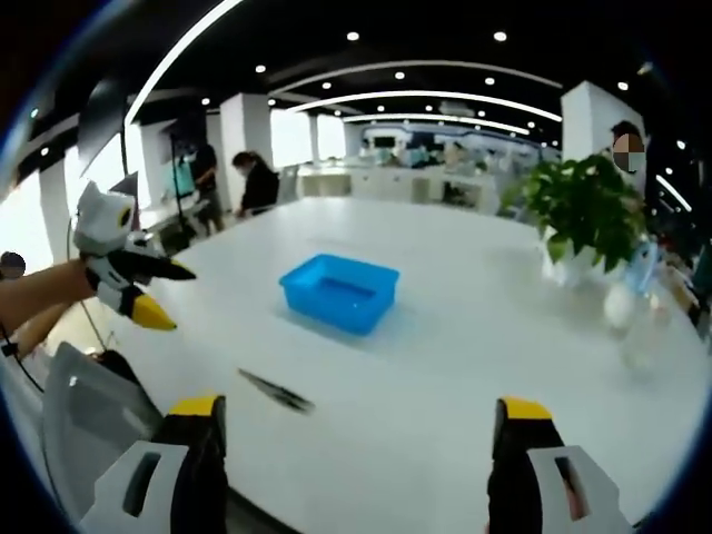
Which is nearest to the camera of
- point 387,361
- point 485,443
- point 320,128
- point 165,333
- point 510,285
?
point 485,443

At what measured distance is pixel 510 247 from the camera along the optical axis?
612 mm

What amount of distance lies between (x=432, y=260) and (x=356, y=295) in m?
0.225

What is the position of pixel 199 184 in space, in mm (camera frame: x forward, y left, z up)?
(1838, 1612, 1009)

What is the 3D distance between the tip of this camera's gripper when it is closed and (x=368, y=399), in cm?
14.0

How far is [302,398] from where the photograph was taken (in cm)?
24.7

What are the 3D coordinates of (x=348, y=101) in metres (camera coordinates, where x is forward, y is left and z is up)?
(4.245, 0.235, 4.180)

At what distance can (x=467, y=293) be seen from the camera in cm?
41.9

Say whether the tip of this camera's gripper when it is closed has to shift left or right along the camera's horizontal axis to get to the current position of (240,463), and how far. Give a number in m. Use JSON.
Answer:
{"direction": "left", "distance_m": 0.126}

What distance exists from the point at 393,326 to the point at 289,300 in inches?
6.86

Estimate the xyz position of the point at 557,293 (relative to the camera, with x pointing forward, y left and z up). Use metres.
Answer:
(0.403, -0.460, -0.022)

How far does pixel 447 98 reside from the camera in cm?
356.8

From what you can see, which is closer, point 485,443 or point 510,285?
point 485,443

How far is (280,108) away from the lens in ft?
12.415

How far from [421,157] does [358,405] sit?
17.348ft

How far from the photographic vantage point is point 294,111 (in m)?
4.060

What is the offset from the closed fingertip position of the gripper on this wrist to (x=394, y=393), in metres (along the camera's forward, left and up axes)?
(0.128, -0.037, -0.066)

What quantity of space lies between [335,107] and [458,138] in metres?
2.924

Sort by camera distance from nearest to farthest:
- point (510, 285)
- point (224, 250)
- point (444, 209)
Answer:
point (510, 285), point (224, 250), point (444, 209)

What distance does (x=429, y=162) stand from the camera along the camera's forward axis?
175.84 inches

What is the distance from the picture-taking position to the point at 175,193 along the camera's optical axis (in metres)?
1.317

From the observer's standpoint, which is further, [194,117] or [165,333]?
[194,117]

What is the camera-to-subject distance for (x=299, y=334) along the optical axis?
0.341 m

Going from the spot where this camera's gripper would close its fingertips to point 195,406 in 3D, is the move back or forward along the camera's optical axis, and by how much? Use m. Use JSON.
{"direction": "back", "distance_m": 0.049}

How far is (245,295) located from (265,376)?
8.43 inches

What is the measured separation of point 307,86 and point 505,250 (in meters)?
4.626

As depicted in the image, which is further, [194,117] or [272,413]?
[194,117]
